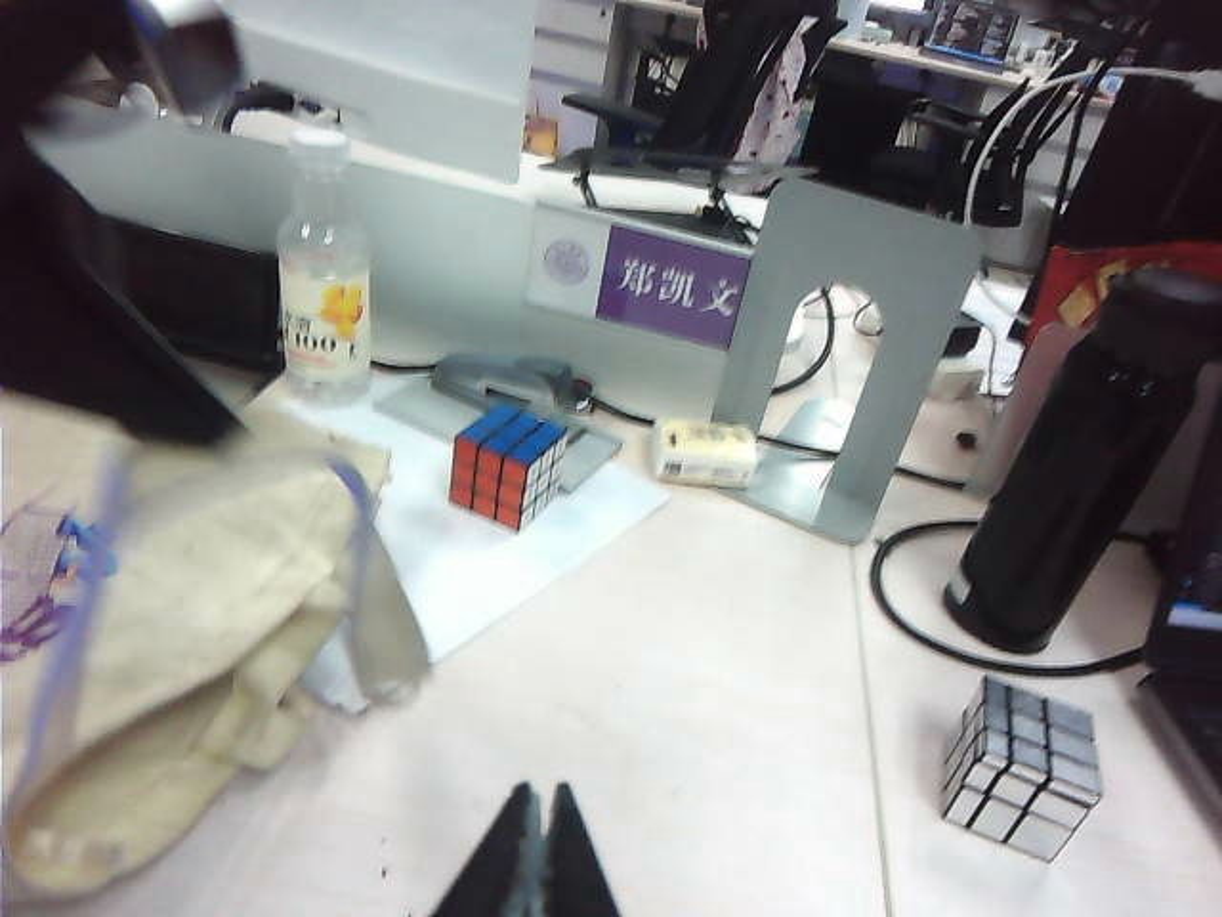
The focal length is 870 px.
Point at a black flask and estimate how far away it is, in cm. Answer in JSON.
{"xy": [1091, 478], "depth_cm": 52.4}
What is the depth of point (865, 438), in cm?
68.6
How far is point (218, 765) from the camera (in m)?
0.408
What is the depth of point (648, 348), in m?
0.727
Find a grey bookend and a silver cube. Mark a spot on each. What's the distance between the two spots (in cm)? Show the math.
Grey bookend: at (858, 325), depth: about 103.2 cm
Silver cube: at (1022, 767), depth: about 43.3 cm
Offset in the image plane: about 31.9 cm
Depth offset = 103.2 - 43.3 = 59.9 cm
Straight-line distance = sqrt(offset in the image plane^2 + depth offset^2) = sqrt(31.9^2 + 59.9^2) = 67.9 cm
